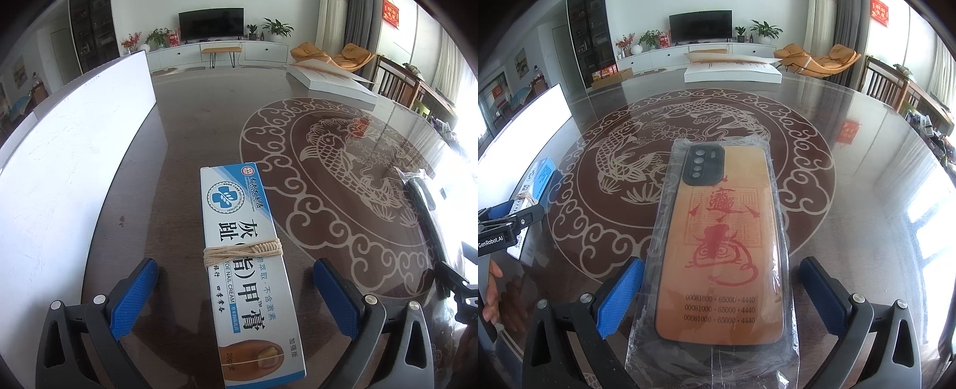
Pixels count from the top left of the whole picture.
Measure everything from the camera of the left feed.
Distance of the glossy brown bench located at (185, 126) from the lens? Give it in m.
0.207m
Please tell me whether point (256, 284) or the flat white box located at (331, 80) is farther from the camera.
The flat white box located at (331, 80)
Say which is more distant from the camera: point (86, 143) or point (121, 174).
Point (121, 174)
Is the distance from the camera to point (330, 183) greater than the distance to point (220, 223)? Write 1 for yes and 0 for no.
1
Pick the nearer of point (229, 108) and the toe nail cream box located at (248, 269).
The toe nail cream box located at (248, 269)
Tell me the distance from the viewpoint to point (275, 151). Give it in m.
0.178m
